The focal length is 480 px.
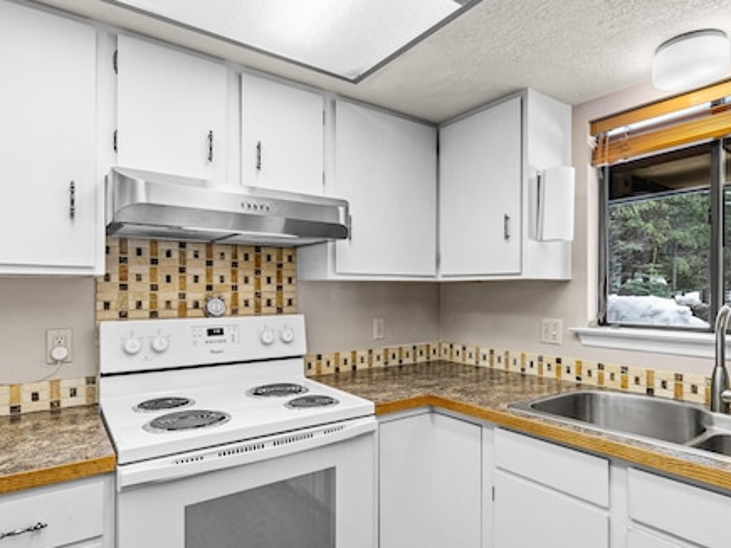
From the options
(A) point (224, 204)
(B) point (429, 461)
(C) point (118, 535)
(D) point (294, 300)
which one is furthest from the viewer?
(D) point (294, 300)

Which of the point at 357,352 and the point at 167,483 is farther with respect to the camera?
the point at 357,352

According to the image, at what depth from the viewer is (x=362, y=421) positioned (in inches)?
67.6

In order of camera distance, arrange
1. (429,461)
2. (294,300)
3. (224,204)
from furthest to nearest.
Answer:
(294,300) → (429,461) → (224,204)

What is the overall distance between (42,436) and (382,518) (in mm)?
1155

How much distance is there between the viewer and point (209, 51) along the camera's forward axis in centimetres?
187

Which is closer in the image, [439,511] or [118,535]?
[118,535]

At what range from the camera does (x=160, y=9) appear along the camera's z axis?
62.6 inches

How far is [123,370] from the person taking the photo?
1.88 meters

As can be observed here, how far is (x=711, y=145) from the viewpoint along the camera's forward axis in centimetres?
181

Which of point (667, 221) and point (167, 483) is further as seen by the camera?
point (667, 221)

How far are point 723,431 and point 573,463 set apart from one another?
0.56 metres

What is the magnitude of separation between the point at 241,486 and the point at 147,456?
29 cm

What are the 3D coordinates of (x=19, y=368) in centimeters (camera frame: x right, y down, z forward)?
(-118, 33, 179)

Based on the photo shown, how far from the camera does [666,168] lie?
1978 mm

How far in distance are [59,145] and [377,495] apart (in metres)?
1.60

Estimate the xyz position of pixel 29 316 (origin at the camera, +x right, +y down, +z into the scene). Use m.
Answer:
(-1.17, 0.16, 1.82)

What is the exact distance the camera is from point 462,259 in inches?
90.8

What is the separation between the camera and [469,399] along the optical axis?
184 centimetres

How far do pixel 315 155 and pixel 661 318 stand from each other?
1.63 meters

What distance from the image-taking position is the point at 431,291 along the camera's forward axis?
2.86 metres

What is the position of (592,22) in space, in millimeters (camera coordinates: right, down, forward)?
(741, -814, 1532)

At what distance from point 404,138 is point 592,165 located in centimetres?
90
